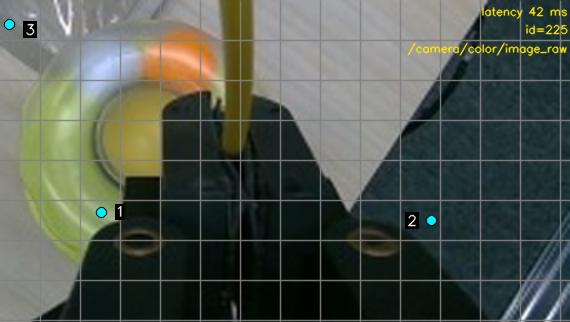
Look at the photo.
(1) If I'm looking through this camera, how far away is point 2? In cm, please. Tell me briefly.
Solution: From the lens, point 2 is about 112.6 cm away.
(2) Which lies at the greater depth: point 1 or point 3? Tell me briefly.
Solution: For point 1 versus point 3, the deeper object is point 3.
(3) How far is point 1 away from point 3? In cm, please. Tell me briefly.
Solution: The segment joining point 1 and point 3 has a length of 18.9 cm.
